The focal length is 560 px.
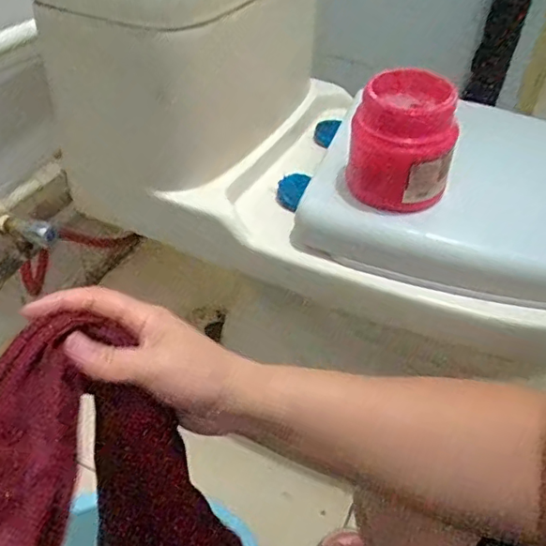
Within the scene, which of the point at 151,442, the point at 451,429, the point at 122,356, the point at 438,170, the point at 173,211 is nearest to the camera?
the point at 122,356

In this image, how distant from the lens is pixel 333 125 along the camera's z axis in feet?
2.537

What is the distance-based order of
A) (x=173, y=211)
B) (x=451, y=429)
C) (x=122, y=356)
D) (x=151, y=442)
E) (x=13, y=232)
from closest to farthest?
1. (x=122, y=356)
2. (x=451, y=429)
3. (x=151, y=442)
4. (x=173, y=211)
5. (x=13, y=232)

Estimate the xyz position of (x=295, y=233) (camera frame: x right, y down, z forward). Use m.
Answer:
(0.023, -0.042, 0.592)

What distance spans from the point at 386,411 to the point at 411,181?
0.822ft

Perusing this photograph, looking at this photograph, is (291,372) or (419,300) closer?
(291,372)

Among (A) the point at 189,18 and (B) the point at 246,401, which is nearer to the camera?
(B) the point at 246,401

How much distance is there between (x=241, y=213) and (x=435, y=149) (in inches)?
8.50

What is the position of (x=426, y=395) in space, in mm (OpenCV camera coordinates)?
(100, 80, 369)

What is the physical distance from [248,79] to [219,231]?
0.335m

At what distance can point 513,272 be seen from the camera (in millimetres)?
546

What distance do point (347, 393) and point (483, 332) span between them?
0.260 m

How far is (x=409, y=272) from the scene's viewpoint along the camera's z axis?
1.828ft

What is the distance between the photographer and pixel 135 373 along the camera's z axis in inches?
12.77

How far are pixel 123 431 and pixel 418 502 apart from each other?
223mm

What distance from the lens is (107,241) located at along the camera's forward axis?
793 millimetres

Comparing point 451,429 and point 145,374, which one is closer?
point 145,374

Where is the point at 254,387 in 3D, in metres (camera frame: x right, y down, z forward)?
(-0.011, 0.071, 0.347)

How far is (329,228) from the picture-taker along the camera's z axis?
0.573 meters

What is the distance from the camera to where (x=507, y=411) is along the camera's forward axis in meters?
0.366

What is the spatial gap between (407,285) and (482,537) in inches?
9.92

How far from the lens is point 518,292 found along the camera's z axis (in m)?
0.541

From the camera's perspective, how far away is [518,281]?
541 millimetres
